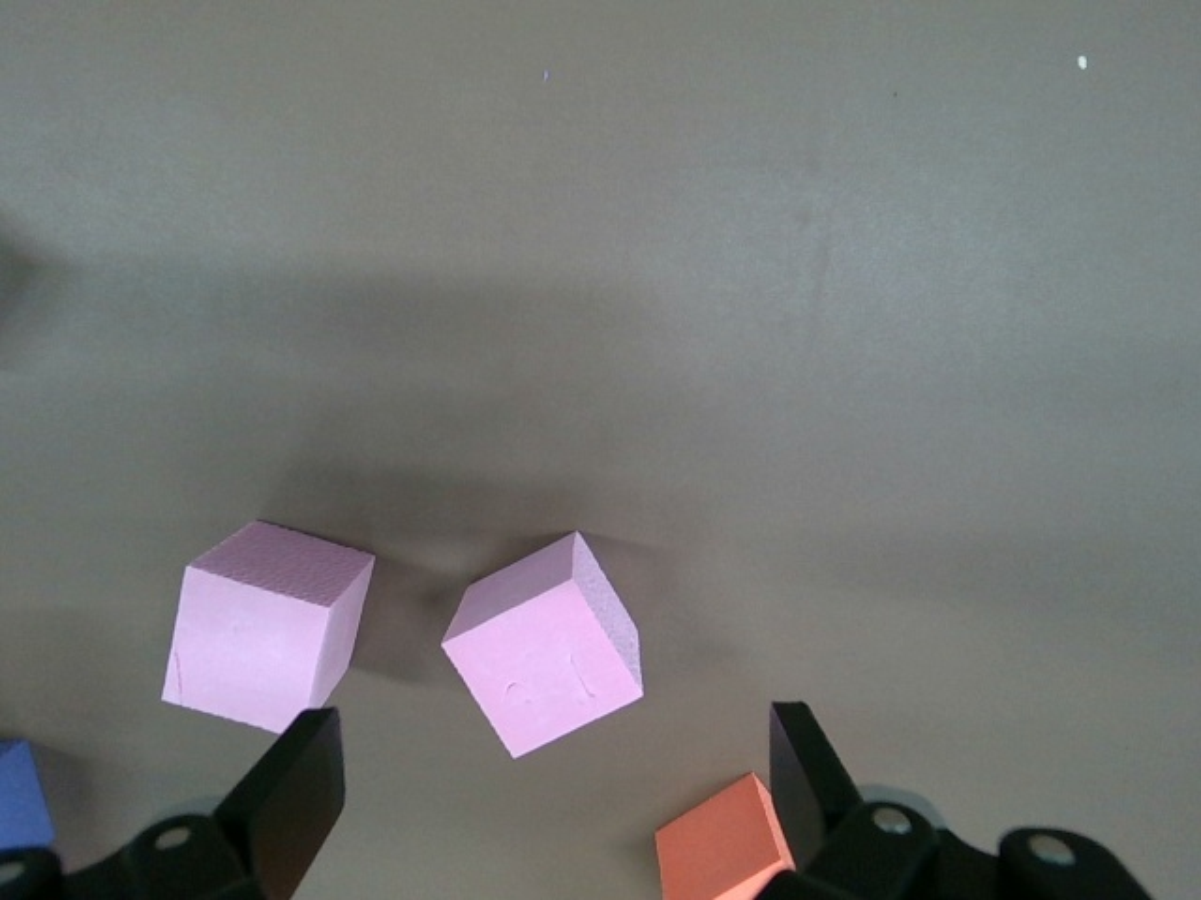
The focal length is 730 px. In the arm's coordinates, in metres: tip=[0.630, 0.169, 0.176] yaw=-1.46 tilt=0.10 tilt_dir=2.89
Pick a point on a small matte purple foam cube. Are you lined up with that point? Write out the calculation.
Small matte purple foam cube: pixel (539, 642)
Where the gripper would land: (590, 500)
Error right in the picture ≈ -0.019 m
Error up in the picture ≈ -0.042 m
Picture right, in the arm's axes = (cos(yaw), sin(yaw)) = (cos(-1.46), sin(-1.46)) = (0.111, -0.994)
Picture up, in the arm's axes = (-sin(yaw), cos(yaw)) = (0.994, 0.111)
Move = error right × picture right + error up × picture up = -0.019 × (0.111, -0.994) + (-0.042) × (0.994, 0.111) = (-0.044, 0.014) m
New position = tip + move = (0.630, 0.169) + (-0.044, 0.014) = (0.586, 0.183) m
Length of the move = √((-0.044)² + 0.014²) = 0.046 m
Lined up (within 0.02 m)? 0.046 ≥ 0.02, so no
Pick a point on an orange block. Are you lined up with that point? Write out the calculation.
Orange block: pixel (723, 848)
Where the gripper would land: (590, 500)
Error right in the picture ≈ 0.060 m
Error up in the picture ≈ -0.163 m
Picture right, in the arm's axes = (cos(yaw), sin(yaw)) = (cos(-1.46), sin(-1.46)) = (0.111, -0.994)
Picture up, in the arm's axes = (-sin(yaw), cos(yaw)) = (0.994, 0.111)
Move = error right × picture right + error up × picture up = 0.060 × (0.111, -0.994) + (-0.163) × (0.994, 0.111) = (-0.155, -0.078) m
New position = tip + move = (0.630, 0.169) + (-0.155, -0.078) = (0.475, 0.091) m
Length of the move = √((-0.155)² + (-0.078)²) = 0.174 m
Lined up (within 0.02 m)? 0.174 ≥ 0.02, so no
